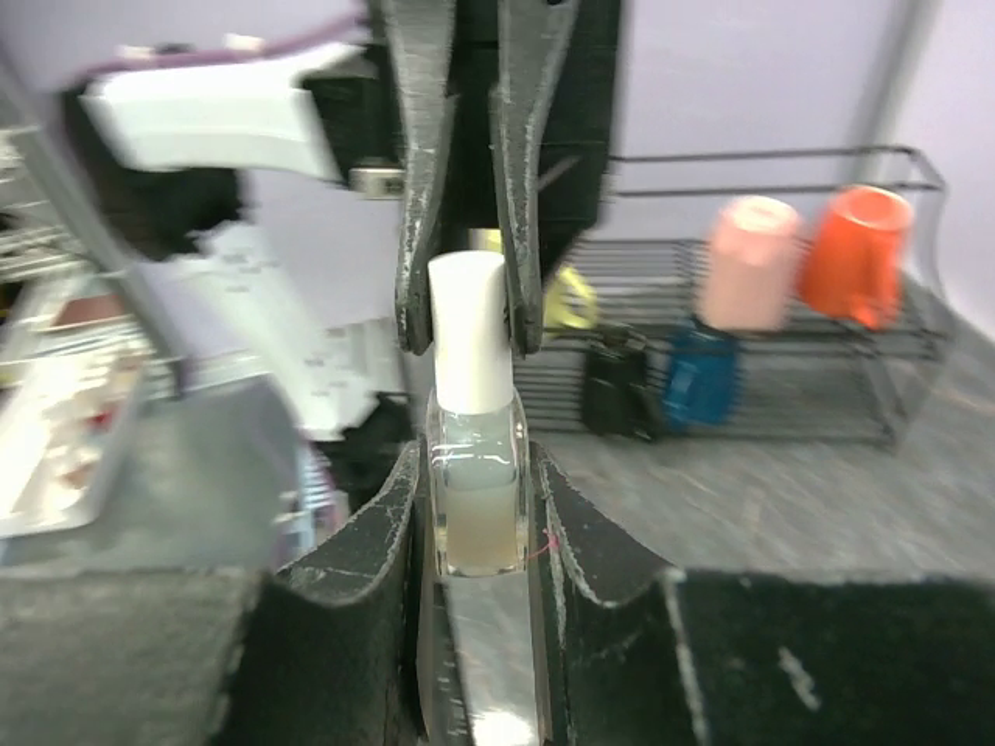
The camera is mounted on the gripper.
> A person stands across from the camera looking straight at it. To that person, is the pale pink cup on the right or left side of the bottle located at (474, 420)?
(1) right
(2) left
2
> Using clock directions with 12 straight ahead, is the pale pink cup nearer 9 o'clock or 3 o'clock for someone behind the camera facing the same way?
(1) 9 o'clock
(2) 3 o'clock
2
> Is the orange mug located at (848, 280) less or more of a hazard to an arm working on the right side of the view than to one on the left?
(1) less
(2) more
2
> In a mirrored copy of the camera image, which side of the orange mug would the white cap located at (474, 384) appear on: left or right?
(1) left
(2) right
2
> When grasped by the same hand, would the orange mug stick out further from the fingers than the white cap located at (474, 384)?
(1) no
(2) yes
2
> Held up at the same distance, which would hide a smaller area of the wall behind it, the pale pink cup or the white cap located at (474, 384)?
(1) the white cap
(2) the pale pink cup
1
